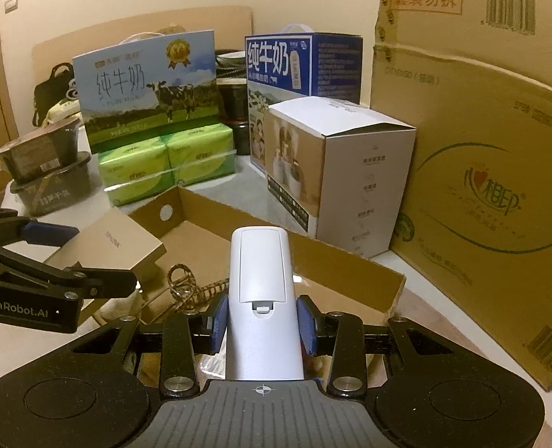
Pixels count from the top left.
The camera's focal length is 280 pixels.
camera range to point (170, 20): 1.221m
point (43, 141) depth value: 0.399m
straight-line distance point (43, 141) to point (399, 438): 0.621m
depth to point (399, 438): 0.038m
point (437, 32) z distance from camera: 0.216m
